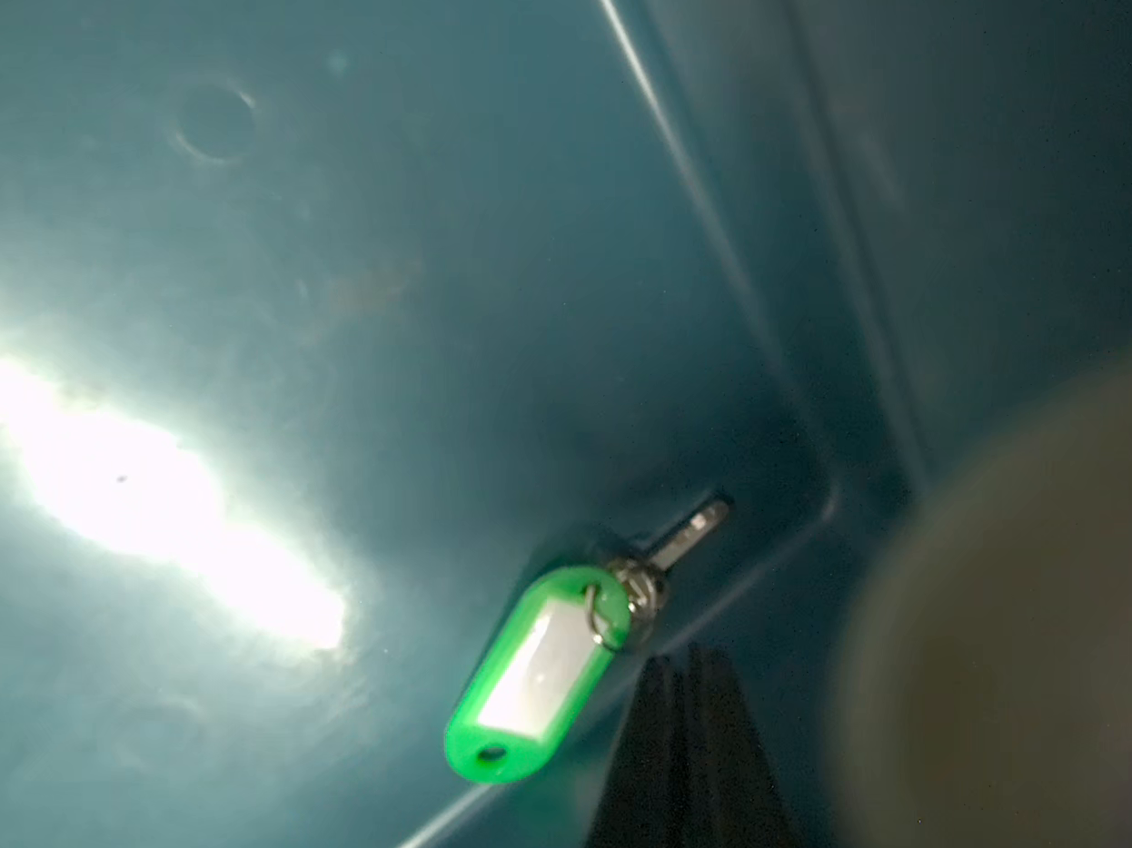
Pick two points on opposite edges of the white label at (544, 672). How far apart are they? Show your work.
Actual span ≈ 1.3 cm
Edge pixels: (514, 654), (571, 689)
Apparent span = √((571 − 514)² + (689 − 654)²) = 67 px
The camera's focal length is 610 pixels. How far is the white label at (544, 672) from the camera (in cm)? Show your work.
Depth = focal length × actual span ÷ apparent span = 610 × 1.3 ÷ 67 = 11.8 cm
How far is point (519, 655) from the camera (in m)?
0.11
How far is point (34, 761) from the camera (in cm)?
9.9
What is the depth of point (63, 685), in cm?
9.9
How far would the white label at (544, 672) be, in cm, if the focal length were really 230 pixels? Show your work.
Depth = focal length × actual span ÷ apparent span = 230 × 1.3 ÷ 67 = 4.5 cm
